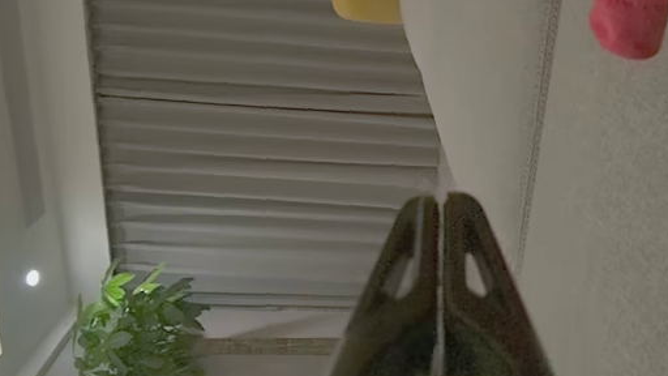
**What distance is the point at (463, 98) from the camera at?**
Roughly 32.2 in.

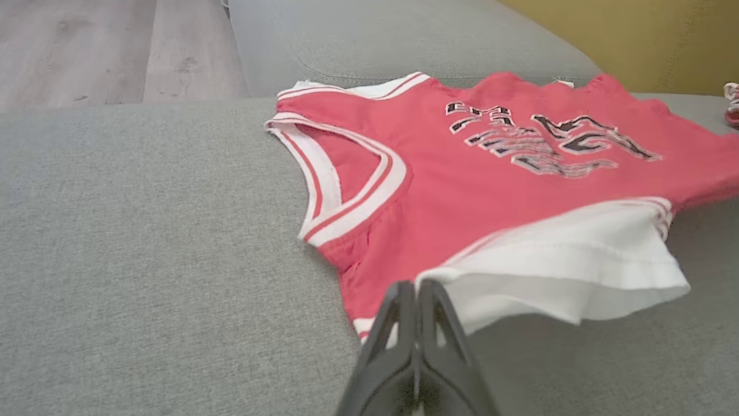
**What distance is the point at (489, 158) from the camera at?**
Roughly 12.5 in.

